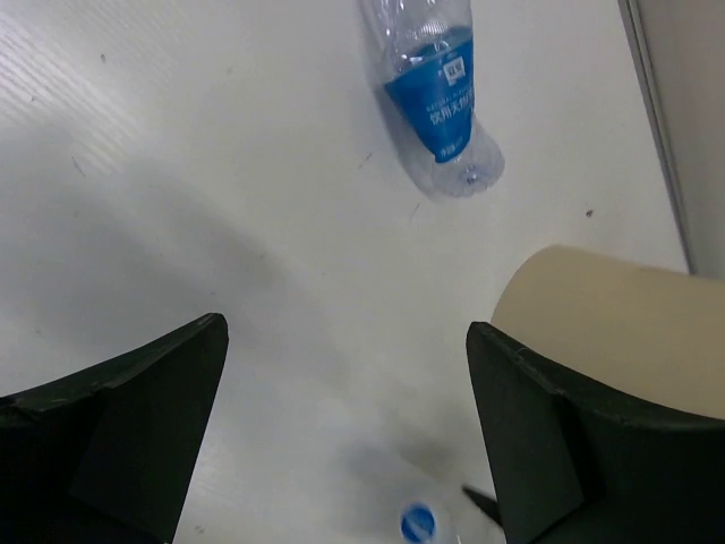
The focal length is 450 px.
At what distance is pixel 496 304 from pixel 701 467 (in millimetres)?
422

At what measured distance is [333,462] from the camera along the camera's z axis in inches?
15.20

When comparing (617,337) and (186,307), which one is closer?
(186,307)

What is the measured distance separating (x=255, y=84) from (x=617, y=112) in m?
0.425

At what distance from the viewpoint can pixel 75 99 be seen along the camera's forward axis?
22.4 cm

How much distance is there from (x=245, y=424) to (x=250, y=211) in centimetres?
15.6

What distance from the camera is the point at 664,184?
604 mm

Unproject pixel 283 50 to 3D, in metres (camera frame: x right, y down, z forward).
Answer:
(-0.049, -0.141, 0.276)

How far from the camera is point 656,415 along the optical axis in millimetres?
70

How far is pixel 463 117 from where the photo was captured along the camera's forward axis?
0.977 feet

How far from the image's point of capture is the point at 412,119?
0.973 ft

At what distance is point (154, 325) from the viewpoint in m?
0.274

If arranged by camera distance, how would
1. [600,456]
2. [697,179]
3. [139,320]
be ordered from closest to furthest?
[600,456]
[139,320]
[697,179]

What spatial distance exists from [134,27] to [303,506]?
1.199 feet

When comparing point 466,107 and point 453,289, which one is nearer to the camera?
point 466,107

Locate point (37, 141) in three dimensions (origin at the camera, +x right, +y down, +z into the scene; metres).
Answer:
(-0.162, -0.067, 0.220)

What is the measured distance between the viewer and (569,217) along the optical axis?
49.3 cm

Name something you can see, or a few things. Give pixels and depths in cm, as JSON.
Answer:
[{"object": "blue-label bottle", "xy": [436, 95], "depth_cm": 28.3}]
